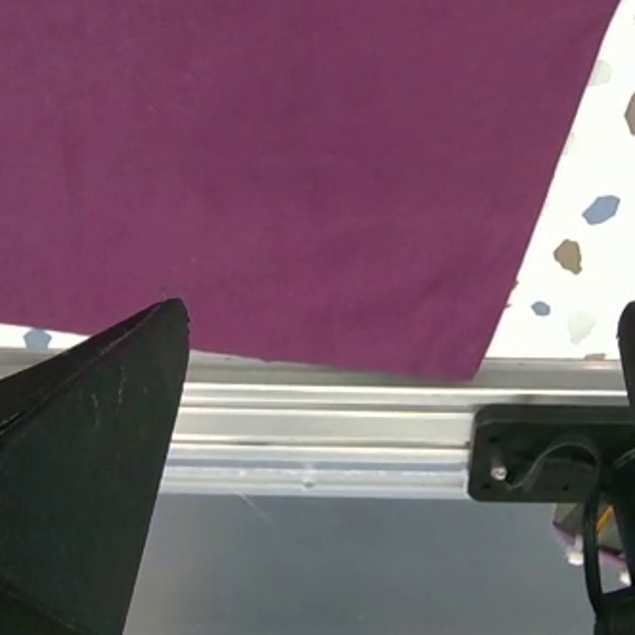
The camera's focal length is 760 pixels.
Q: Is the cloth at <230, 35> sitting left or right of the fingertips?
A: Left.
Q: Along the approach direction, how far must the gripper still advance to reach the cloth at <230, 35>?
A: 128mm.
